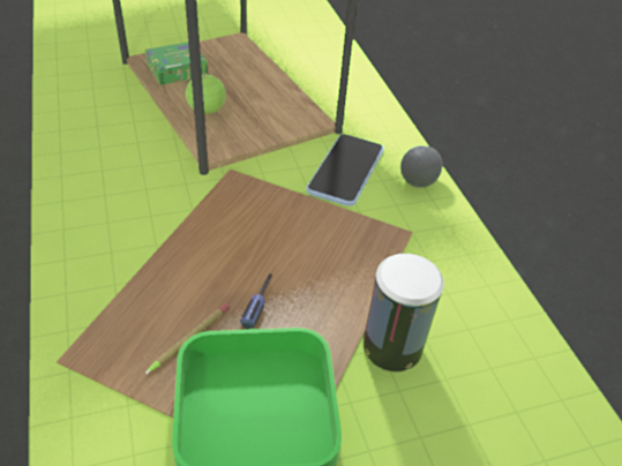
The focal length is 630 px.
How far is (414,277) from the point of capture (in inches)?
24.05

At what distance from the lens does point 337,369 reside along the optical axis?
0.671 metres

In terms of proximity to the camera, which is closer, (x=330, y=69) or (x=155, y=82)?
(x=155, y=82)

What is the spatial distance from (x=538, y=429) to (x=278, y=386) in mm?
267

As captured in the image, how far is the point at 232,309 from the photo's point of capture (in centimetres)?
72.0

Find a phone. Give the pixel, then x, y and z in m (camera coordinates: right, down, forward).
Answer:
[345, 170], at (0.050, -0.090, 0.905)

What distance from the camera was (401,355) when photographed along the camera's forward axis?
0.649m

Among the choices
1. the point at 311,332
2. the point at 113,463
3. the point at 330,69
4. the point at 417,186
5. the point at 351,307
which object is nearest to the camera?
the point at 113,463

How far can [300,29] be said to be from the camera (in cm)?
122.0

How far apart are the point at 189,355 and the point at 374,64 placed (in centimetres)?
206.8

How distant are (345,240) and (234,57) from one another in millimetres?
471

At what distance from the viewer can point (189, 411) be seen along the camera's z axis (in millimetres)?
623

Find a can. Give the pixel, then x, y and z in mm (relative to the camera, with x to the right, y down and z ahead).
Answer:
(402,312), at (87, 75, 601)

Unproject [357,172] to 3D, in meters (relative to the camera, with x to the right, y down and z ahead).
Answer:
(0.066, -0.087, 0.903)

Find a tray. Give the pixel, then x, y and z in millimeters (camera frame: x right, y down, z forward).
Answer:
[255, 411], at (-55, 178, 627)

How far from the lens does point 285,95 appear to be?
40.58 inches

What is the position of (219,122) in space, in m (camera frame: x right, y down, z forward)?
(-0.140, -0.169, 0.964)

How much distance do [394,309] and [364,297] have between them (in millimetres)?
143

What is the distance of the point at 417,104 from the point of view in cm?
232.7

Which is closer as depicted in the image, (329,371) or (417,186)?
(329,371)

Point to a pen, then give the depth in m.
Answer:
(193, 331), 0.685 m
